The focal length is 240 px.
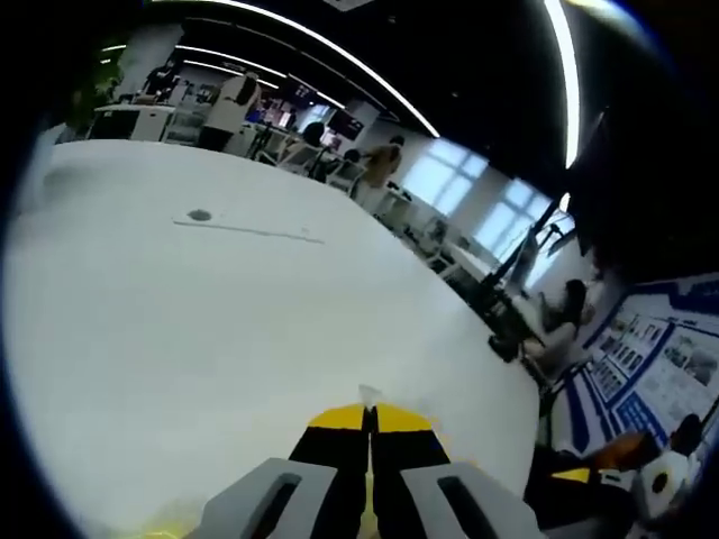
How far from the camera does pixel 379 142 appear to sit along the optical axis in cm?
528.9

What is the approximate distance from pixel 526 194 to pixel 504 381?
4.573 meters

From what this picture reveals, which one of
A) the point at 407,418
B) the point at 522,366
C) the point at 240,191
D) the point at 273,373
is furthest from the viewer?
the point at 522,366

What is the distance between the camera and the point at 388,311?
15.47 inches

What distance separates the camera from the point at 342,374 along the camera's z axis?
0.769ft

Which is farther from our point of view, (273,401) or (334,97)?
(334,97)

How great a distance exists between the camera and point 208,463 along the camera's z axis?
9.7cm

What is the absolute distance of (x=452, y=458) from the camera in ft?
0.685

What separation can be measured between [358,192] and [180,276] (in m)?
3.479

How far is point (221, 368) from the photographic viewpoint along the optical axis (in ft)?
0.524

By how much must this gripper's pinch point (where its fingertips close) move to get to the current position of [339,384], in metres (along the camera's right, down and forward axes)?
(-0.030, 0.039, 0.097)

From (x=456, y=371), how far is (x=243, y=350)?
319 mm

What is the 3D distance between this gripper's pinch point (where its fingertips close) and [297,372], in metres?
0.108

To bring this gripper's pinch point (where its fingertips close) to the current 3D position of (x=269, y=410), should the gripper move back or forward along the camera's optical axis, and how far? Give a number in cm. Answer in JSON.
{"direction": "forward", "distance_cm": 3.4}

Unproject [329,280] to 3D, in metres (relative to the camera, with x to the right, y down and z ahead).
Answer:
(-0.066, -0.021, 0.366)

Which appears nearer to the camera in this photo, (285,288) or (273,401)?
(273,401)

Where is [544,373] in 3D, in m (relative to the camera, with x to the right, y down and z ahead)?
(1.099, 0.507, 1.173)

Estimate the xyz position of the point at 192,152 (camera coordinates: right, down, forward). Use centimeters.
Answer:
(-55.8, -44.1, 47.8)

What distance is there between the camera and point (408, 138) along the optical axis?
4.874 meters

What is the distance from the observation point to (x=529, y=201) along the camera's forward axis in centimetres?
353.0

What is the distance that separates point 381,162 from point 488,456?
3577 mm

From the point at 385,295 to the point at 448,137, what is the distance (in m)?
5.528

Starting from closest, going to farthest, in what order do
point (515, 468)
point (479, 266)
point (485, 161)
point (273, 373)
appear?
point (273, 373) → point (515, 468) → point (479, 266) → point (485, 161)

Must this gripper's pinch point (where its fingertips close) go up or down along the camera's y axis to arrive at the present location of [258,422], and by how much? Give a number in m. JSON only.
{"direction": "down", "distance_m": 0.046}

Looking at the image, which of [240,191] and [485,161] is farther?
[485,161]

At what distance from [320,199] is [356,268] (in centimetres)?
40.8

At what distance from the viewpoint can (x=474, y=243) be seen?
4166mm
